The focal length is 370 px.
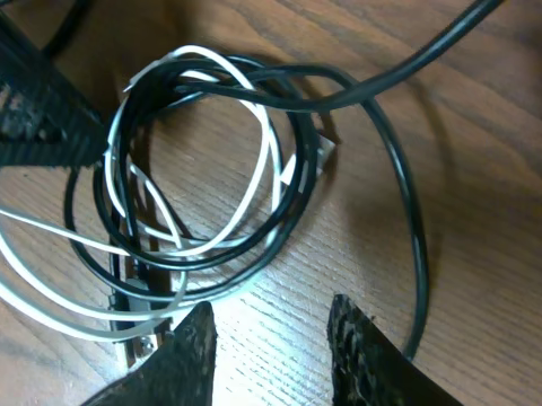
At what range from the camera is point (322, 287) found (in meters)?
0.162

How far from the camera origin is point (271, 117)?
0.554ft

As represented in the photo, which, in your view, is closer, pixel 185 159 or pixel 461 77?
pixel 461 77

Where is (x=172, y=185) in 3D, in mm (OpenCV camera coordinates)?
(-48, -9, 178)

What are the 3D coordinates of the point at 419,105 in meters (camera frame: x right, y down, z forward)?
(0.063, -0.041, 0.156)

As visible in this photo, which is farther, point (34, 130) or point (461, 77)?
point (461, 77)

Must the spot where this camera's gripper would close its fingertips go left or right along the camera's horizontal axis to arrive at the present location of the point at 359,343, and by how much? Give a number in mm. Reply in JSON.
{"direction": "right", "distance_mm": 20}

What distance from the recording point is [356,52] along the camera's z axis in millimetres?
162

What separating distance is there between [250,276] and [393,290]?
0.203ft

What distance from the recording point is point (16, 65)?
0.356ft

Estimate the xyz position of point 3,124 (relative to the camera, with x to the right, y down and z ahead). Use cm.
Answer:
(-9.1, -2.7, 12.1)

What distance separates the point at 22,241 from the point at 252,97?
0.495ft

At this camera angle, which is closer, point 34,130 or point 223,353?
point 34,130

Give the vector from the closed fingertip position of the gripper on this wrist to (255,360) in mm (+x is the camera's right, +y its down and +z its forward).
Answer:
(-5, 37, 72)

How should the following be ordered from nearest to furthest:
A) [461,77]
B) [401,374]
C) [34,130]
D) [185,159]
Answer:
[401,374], [34,130], [461,77], [185,159]

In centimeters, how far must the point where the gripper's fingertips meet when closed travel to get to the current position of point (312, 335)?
7.4

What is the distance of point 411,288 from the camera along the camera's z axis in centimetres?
15.4

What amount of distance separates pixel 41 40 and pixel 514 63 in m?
0.233

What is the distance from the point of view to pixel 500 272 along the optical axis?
0.483 feet

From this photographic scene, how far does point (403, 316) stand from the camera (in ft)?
0.507

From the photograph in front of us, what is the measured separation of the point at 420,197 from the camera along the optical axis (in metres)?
0.154

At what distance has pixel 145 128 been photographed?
7.18 inches

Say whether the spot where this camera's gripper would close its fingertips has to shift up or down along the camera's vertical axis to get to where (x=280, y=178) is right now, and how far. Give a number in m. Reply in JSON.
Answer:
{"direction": "up", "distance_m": 0.045}

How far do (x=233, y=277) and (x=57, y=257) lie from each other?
3.94 inches

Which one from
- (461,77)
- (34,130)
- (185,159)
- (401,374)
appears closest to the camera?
(401,374)

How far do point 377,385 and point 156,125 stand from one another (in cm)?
15.7

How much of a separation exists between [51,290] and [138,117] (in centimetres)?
9.5
